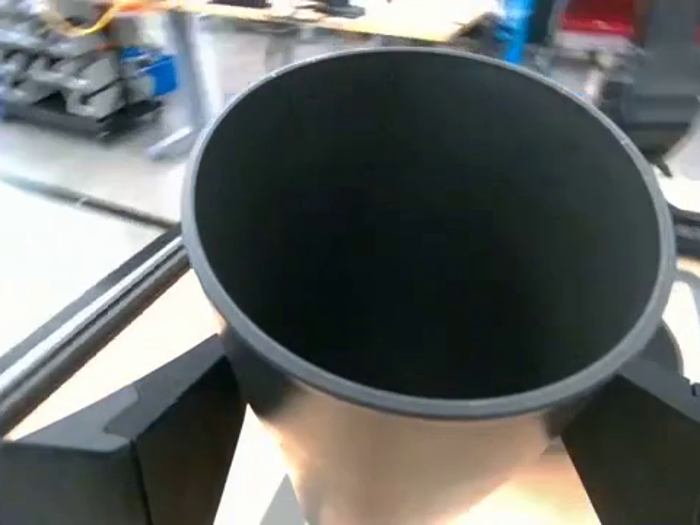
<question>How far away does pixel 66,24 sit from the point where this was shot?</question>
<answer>2.615m</answer>
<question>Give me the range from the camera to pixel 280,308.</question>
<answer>0.122m</answer>
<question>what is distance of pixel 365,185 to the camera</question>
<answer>0.114m</answer>
